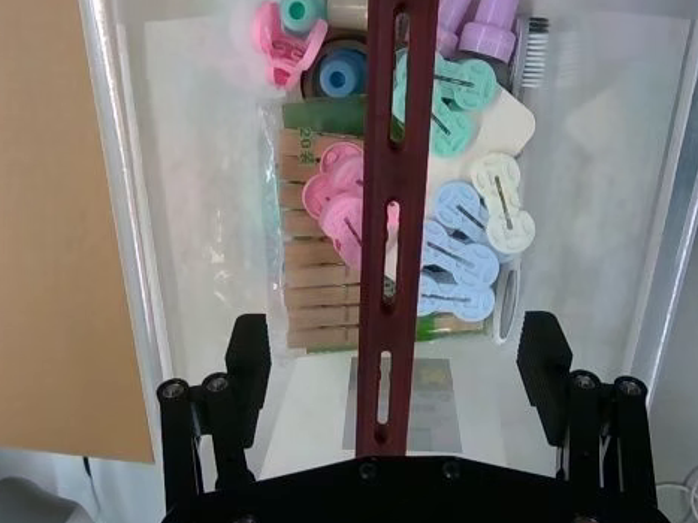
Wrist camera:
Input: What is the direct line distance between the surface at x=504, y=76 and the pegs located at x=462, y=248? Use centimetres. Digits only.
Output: 9.4
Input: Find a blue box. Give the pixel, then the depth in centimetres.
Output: Not in frame.
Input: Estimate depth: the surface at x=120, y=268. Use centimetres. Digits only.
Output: 43.0
